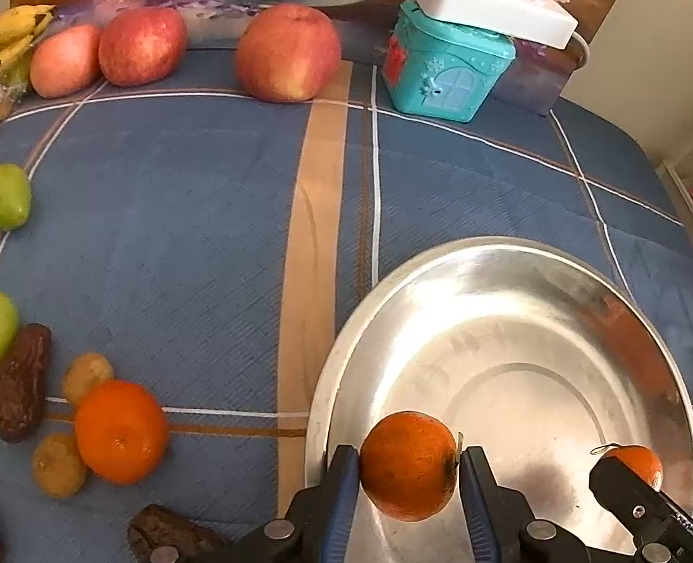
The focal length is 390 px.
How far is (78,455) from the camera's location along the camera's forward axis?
0.119 meters

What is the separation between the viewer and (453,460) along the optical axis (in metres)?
0.110

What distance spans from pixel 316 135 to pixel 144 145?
0.114 m

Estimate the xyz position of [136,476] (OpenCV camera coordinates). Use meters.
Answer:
(-0.083, 0.068, 0.118)

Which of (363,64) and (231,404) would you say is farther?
(363,64)

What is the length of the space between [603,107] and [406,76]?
333mm

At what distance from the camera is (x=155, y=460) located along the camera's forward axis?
4.89 inches

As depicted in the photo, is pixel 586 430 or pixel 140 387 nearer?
pixel 140 387

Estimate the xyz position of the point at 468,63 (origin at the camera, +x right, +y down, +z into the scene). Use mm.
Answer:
(81, -165, 245)

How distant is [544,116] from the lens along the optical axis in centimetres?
35.4

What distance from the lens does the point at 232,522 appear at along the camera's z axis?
130 mm

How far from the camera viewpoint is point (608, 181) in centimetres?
32.3

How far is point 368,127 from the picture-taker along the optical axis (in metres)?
0.262

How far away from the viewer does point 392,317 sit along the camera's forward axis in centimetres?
16.5

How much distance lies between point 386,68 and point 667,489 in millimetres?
375

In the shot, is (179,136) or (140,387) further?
(179,136)

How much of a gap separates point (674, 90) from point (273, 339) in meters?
0.572

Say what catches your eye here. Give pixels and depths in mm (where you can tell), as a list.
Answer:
- orange [410,465]: 105 mm
- white power strip [494,13]
- teal house-shaped box [443,70]: 252 mm
- steel bowl [525,288]: 201 mm
- blue plaid cloth [177,225]: 193 mm
